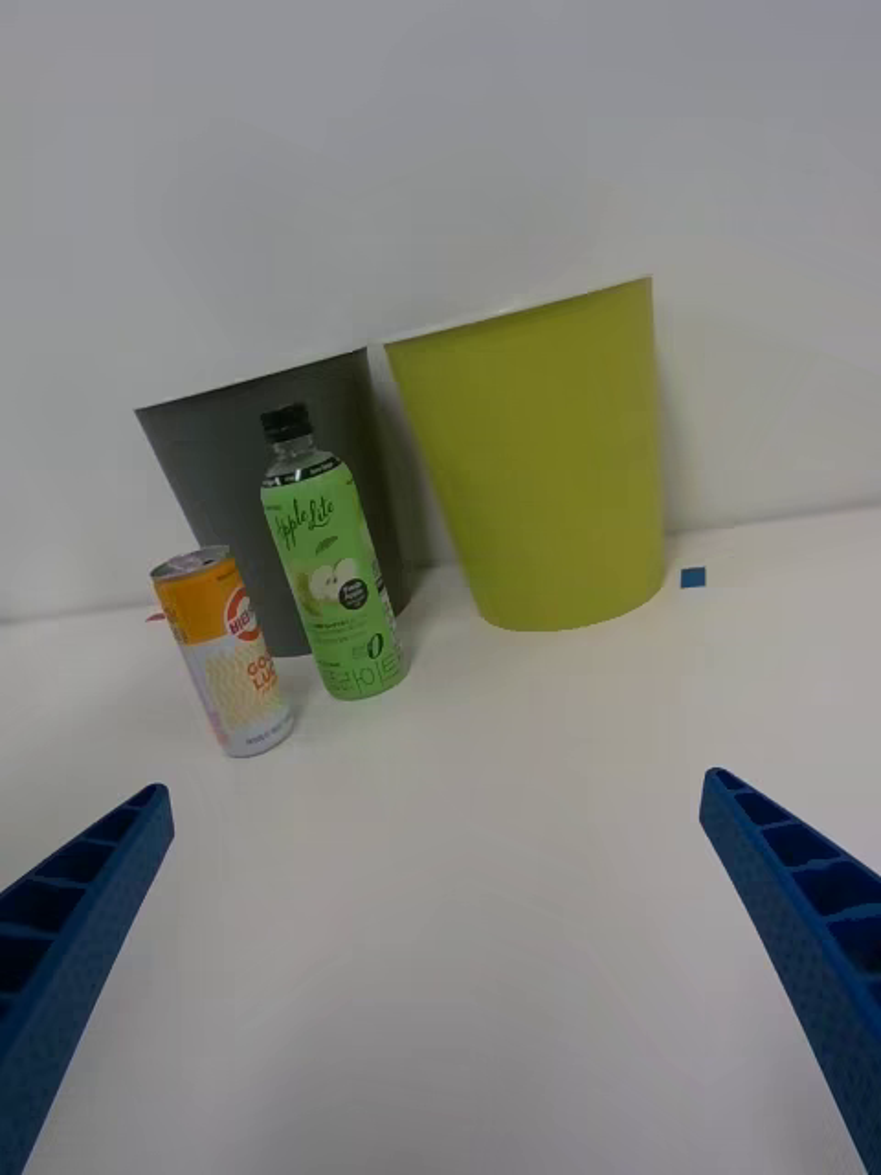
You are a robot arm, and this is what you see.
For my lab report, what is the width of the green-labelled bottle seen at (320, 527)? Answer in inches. approximately 2.4 in
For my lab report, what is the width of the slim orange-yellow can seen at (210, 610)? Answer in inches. approximately 1.9 in
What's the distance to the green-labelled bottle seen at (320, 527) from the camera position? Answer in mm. approximately 467 mm
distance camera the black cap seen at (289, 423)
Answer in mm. approximately 459 mm
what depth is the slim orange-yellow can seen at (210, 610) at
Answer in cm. approximately 44.0 cm
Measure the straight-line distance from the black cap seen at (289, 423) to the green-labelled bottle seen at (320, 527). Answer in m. approximately 0.069 m
